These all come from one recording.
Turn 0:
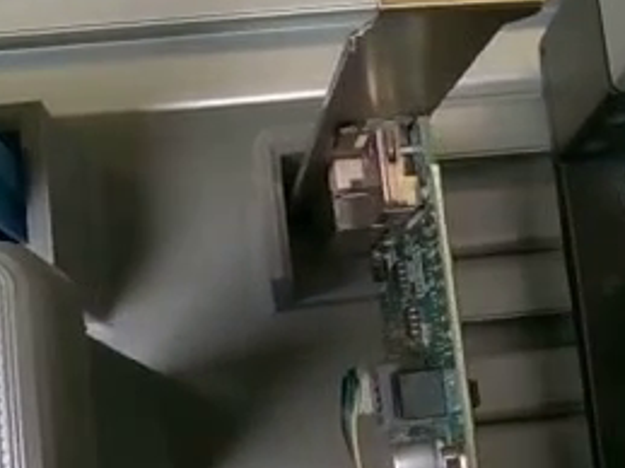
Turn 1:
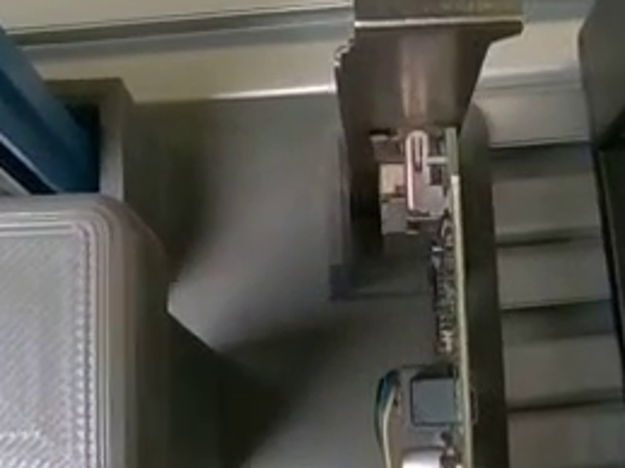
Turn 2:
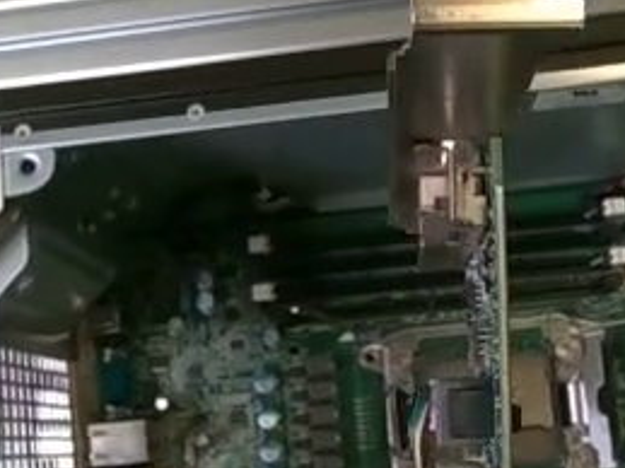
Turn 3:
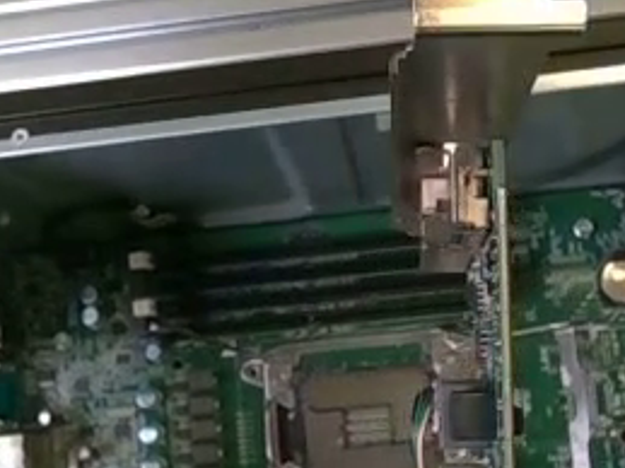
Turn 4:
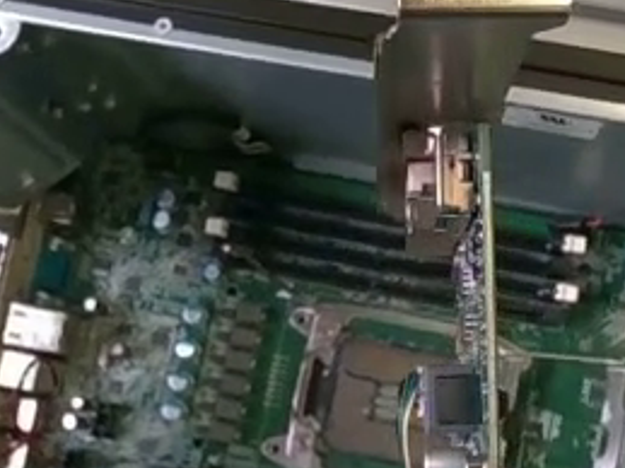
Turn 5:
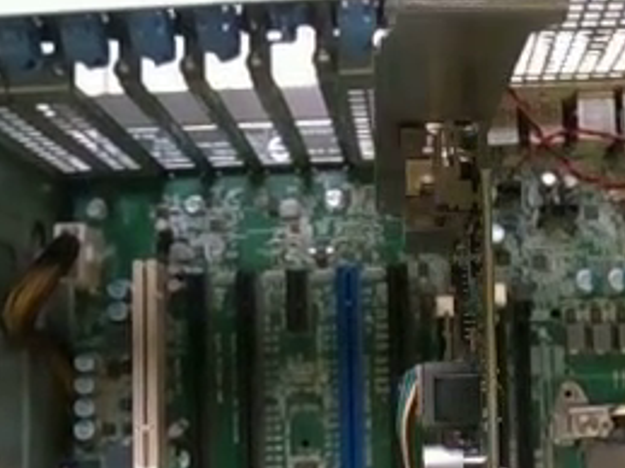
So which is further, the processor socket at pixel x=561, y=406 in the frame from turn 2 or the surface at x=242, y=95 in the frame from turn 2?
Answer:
the processor socket at pixel x=561, y=406 in the frame from turn 2
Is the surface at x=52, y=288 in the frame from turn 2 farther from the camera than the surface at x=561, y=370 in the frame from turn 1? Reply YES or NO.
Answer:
YES
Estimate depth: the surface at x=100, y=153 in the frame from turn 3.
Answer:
28.3 centimeters
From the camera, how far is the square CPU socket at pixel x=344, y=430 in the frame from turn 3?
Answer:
39.3 centimeters
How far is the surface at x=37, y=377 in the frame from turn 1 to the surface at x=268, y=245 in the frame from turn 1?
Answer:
15.0 centimeters
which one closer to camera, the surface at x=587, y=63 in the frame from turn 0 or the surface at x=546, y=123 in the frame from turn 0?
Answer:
the surface at x=587, y=63 in the frame from turn 0
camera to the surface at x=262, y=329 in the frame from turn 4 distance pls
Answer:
40.5 centimeters
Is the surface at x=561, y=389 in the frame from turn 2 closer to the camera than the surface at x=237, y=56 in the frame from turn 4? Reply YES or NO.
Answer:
NO
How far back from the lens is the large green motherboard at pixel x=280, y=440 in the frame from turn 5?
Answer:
38.2 centimeters
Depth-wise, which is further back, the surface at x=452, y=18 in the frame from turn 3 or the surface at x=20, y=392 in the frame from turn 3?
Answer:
the surface at x=20, y=392 in the frame from turn 3
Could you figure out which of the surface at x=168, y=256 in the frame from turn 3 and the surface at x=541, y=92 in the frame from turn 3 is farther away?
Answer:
the surface at x=168, y=256 in the frame from turn 3
